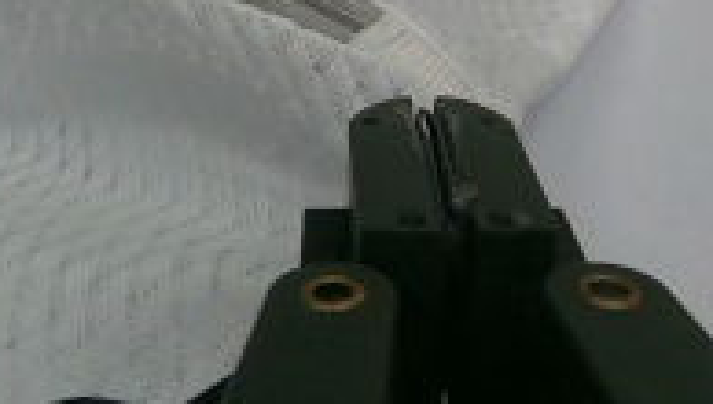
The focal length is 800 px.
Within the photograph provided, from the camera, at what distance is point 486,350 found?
0.080 meters

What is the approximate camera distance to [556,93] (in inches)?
8.49

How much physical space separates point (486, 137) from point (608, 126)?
0.406ft

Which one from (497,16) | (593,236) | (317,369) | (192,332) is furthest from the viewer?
(497,16)

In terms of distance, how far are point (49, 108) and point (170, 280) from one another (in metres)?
0.053

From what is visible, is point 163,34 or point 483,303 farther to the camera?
point 163,34

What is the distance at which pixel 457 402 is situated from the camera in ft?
0.274

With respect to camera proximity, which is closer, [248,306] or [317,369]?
[317,369]

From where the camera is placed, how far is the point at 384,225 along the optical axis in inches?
3.14

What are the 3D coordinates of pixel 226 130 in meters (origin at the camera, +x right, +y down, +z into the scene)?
(-0.027, -0.015, 0.167)

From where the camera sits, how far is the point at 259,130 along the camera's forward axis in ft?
0.540

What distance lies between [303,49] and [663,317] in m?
0.102

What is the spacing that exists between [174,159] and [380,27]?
52mm

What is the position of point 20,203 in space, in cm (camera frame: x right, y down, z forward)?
(-7.0, 0.0, 16.9)

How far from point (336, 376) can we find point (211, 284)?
0.324 feet

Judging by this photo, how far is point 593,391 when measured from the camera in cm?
6.2

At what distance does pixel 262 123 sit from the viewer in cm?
16.3

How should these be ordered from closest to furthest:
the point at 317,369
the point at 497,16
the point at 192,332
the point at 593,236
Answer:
1. the point at 317,369
2. the point at 192,332
3. the point at 593,236
4. the point at 497,16

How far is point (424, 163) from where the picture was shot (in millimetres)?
93

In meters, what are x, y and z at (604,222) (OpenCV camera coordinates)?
(0.059, 0.005, 0.190)

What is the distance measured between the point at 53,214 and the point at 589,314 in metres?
0.128

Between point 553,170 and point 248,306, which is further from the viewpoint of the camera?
point 553,170

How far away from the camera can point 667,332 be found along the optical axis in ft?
0.217
